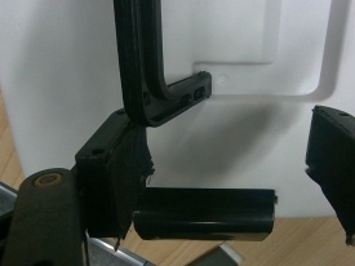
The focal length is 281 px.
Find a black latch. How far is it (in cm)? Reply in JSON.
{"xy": [206, 213], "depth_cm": 13.4}
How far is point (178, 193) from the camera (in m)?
0.137
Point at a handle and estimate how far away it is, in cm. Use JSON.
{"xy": [141, 44], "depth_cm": 6.8}
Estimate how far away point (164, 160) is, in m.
0.134
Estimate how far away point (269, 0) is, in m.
0.110
